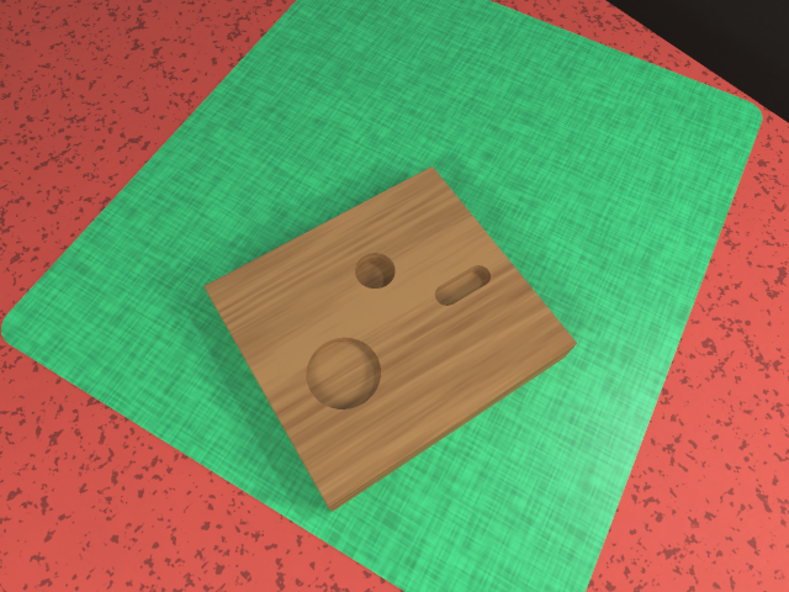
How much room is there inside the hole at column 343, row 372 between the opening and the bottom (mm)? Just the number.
6
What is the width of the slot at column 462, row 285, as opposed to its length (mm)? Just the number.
14
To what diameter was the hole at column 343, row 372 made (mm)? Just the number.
41
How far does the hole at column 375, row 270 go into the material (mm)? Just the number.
11
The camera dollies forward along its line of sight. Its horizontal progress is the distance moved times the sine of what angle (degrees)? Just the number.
25
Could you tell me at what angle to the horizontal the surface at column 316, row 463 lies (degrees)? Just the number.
0
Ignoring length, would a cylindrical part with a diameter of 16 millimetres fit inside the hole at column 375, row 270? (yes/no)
Yes
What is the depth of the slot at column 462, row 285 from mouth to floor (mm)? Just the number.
8
